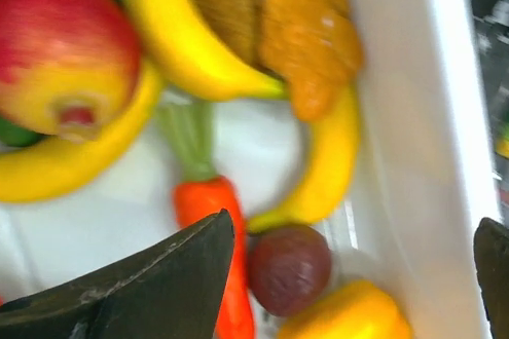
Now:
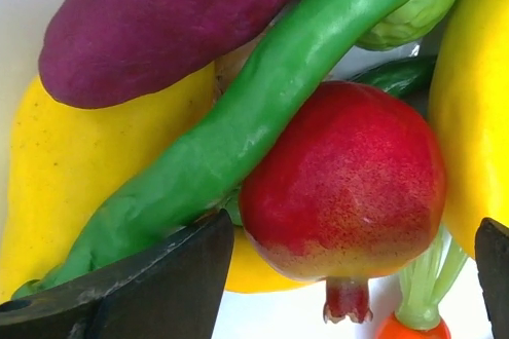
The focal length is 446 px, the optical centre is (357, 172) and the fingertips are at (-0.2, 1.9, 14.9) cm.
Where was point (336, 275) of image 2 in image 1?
[52, 93]
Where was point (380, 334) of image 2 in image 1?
[174, 197]
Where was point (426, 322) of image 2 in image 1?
[202, 174]
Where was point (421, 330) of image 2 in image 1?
[200, 182]
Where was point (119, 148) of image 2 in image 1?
out of view
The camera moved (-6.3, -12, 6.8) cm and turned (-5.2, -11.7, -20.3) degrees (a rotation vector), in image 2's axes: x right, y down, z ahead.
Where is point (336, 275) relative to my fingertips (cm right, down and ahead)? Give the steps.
Match in image 1: (52, 93)
Lens distortion: small
Corrected for the turn = (52, 93) rotated by (5.2, 11.7, 20.3) degrees = (211, -18)
Parallax in y = -18 - 275 = -293 px
Pixels from centre = -18 - 172 = -190 px
Depth = (focal length * move down - pixels from centre * move ahead) / parallax = (446 * (-12) - (-190) * 6.8) / (-293) = (-5352 - (-1292)) / (-293) = -4060 / (-293) = 13.9 cm
Right of the camera = (x - centre x) * depth / focal length = (336 - 357) * 13.9 / 446 = -0.7 cm
Down from the camera = (y - centre y) * depth / focal length = (275 - 172) * 13.9 / 446 = 3.2 cm
Offset = (right, down, depth) - fingertips = (-0.7, 3.2, 13.9) - (-0.2, 1.9, 14.9) = (-0.5, 1.3, -1.0) cm
Between the fingers? yes
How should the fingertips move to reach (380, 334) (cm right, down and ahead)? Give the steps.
Match in image 1: (174, 197)
Lens distortion: small
Corrected for the turn = (174, 197) rotated by (5.2, 11.7, 20.3) degrees = (281, 111)
Parallax in y = 111 - 334 = -223 px
Pixels from centre = 111 - 172 = -61 px
Depth = (focal length * move down - pixels from centre * move ahead) / parallax = (446 * (-12) - (-61) * 6.8) / (-223) = (-5352 - (-414.8)) / (-223) = -4937.2 / (-223) = 22.1 cm
Right of the camera = (x - centre x) * depth / focal length = (380 - 357) * 22.1 / 446 = 1.1 cm
Down from the camera = (y - centre y) * depth / focal length = (334 - 172) * 22.1 / 446 = 8.0 cm
Offset = (right, down, depth) - fingertips = (1.1, 8.0, 22.1) - (-0.2, 1.9, 14.9) = (1.3, 6.1, 7.2) cm
Between the fingers? no
